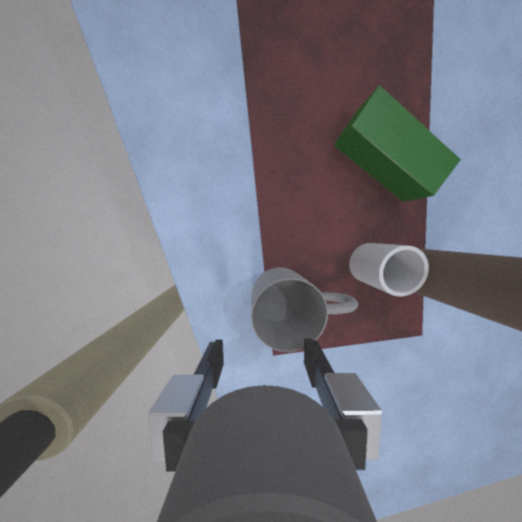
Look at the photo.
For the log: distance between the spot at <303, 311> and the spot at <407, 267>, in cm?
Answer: 12.1 centimeters
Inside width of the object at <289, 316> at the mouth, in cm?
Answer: 6.8 centimeters
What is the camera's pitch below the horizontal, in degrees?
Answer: 81 deg
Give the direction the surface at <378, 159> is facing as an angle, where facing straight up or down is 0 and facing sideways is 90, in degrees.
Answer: 90 deg
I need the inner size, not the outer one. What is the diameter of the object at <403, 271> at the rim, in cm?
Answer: 4.2 centimeters
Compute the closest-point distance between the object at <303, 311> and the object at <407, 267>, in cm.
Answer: 2.4 centimeters
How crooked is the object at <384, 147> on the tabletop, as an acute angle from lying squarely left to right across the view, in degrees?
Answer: 34 deg
